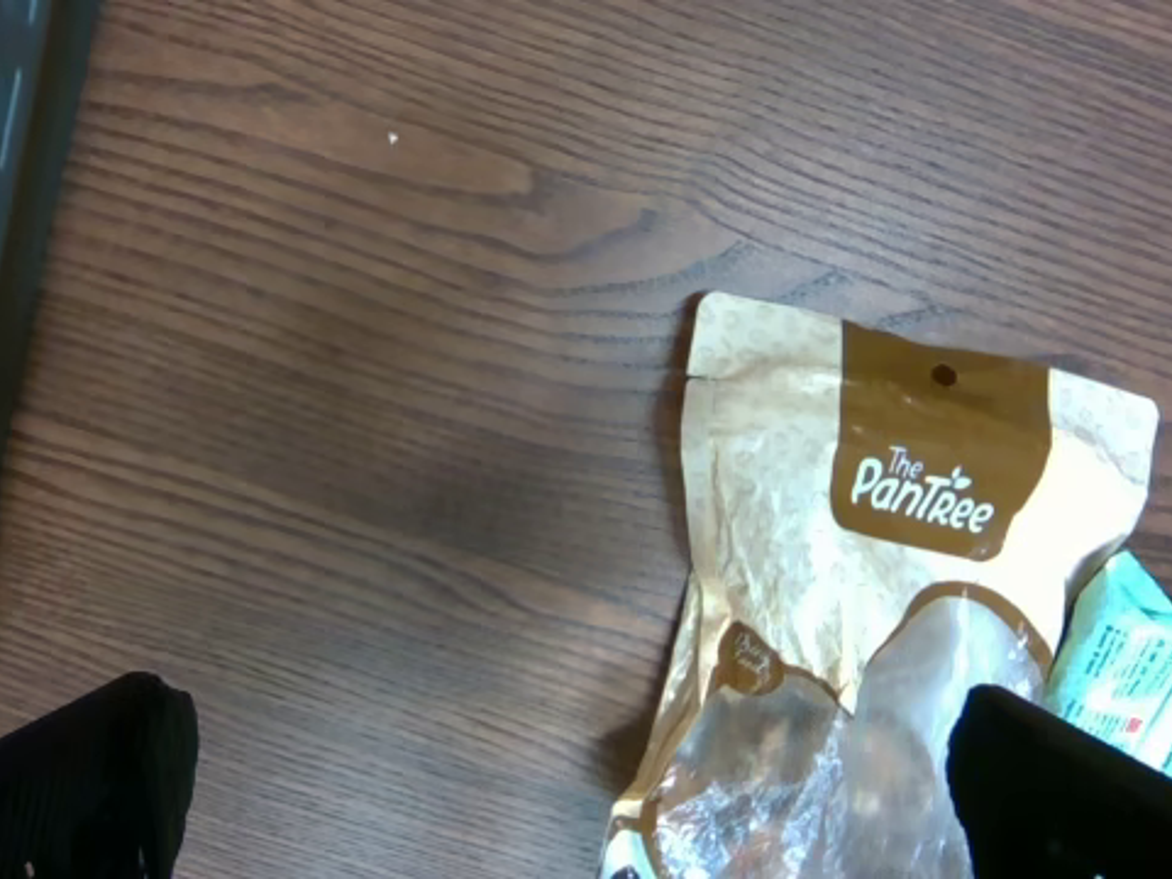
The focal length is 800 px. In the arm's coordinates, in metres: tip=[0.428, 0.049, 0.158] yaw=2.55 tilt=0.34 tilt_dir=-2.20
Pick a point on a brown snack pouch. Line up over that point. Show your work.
Brown snack pouch: pixel (914, 474)
Going straight down, the gripper lands at: (553, 487)
Error right in the picture ≈ 0.103 m
Error up in the picture ≈ 0.009 m
Picture right, in the arm's axes = (cos(yaw), sin(yaw)) = (cos(2.55), sin(2.55)) = (-0.830, 0.558)
Picture up, in the arm's axes = (-sin(yaw), cos(yaw)) = (-0.558, -0.830)
Move = error right · picture right + error up · picture up = 0.103 · (-0.830, 0.558) + 0.009 · (-0.558, -0.830) = (-0.091, 0.050) m
Goal = tip + move = (0.428, 0.049) + (-0.091, 0.050) = (0.337, 0.099) m
Distance to move = √((-0.091)² + 0.050²) = 0.104 m
Lined up before moving (within 0.02 m)? 0.104 ≥ 0.02, so no
